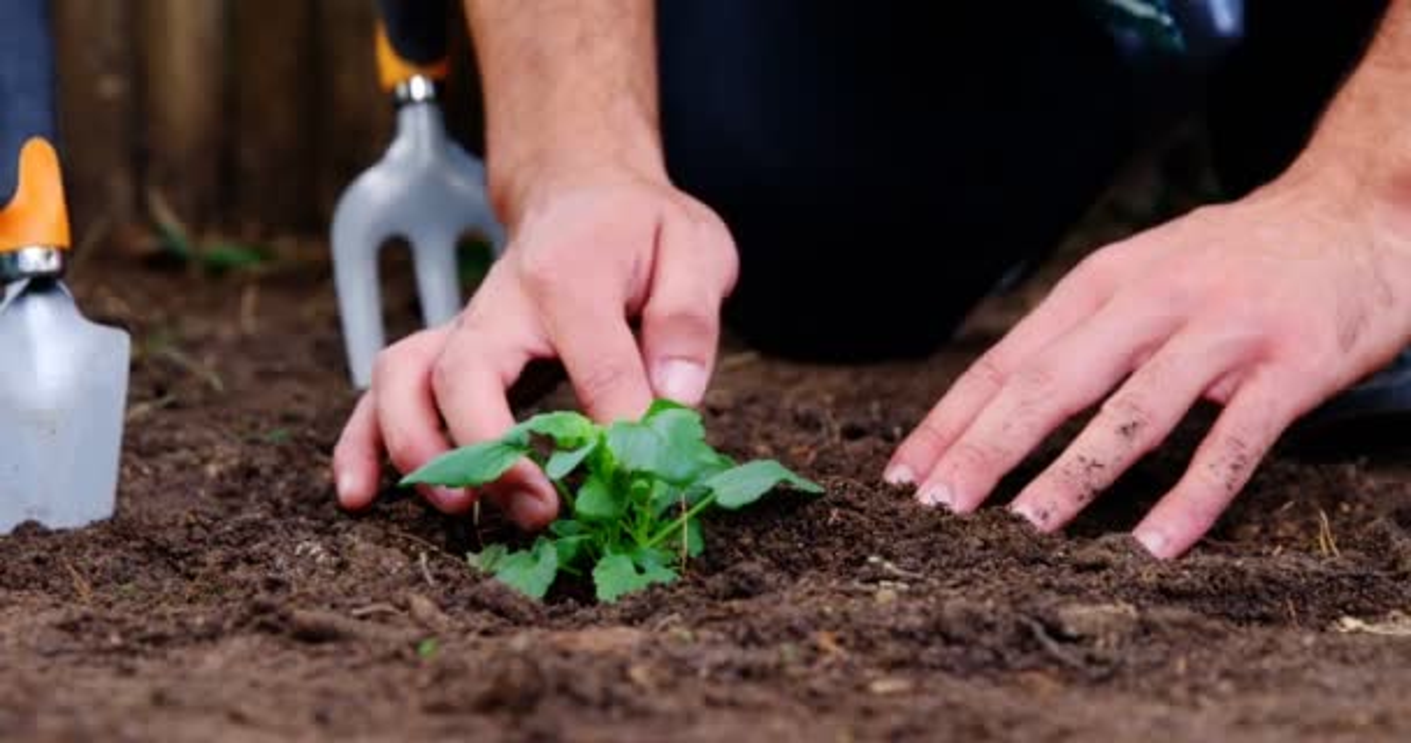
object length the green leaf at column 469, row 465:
1.8 inches
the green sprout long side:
5.9 inches
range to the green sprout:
42.7 inches
